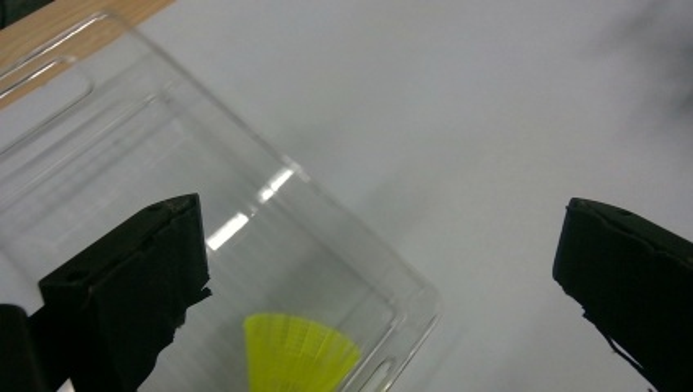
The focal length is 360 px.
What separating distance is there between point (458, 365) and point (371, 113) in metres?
0.19

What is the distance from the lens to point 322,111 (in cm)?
28.3

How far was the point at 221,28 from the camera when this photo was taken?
302 mm

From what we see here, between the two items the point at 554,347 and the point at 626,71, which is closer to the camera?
the point at 554,347

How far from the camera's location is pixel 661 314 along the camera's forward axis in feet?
0.21

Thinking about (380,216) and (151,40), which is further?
(151,40)

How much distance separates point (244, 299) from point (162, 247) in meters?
0.17

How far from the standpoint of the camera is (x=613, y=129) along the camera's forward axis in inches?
11.75

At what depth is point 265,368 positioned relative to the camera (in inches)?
8.36

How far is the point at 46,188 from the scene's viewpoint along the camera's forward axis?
0.25m

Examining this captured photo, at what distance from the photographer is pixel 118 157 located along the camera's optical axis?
0.26 metres

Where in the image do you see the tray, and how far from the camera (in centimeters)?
(162, 139), 26.4 centimeters

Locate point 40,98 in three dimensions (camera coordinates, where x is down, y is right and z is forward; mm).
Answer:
(-75, -234, 269)

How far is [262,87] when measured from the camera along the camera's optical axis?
286mm

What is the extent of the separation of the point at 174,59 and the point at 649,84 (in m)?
0.42

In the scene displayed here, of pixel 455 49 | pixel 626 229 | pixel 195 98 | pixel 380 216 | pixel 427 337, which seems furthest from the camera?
pixel 455 49

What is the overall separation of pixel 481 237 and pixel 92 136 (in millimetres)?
296

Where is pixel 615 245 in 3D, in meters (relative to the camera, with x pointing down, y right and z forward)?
(0.010, 0.054, 0.070)
